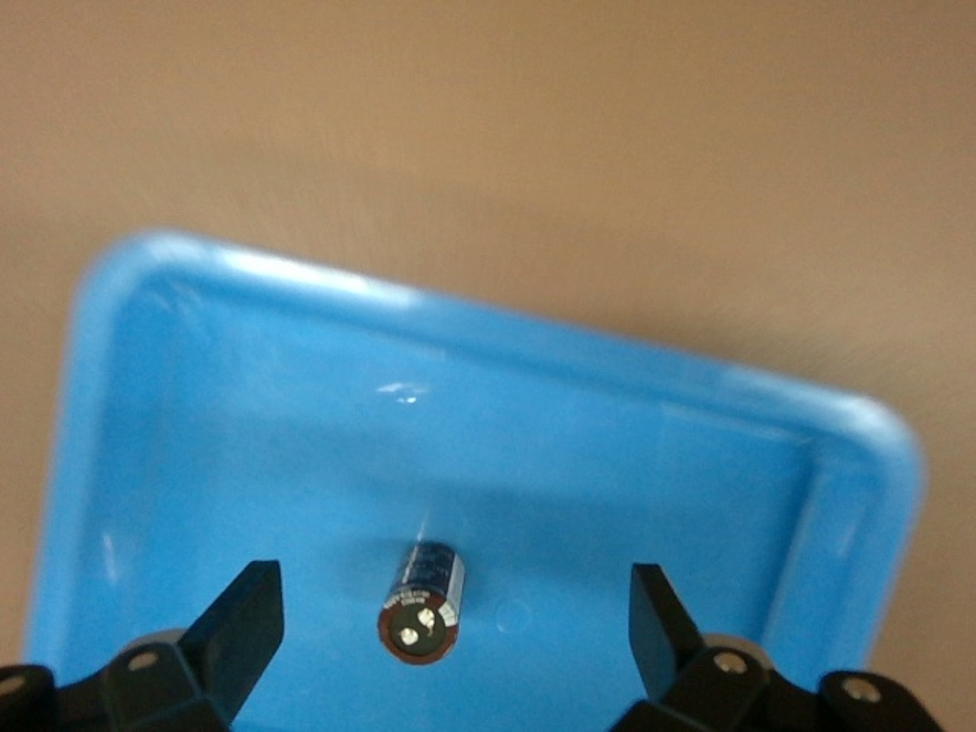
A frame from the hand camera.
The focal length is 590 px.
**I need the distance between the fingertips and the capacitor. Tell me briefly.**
About 0.044 metres straight-line.

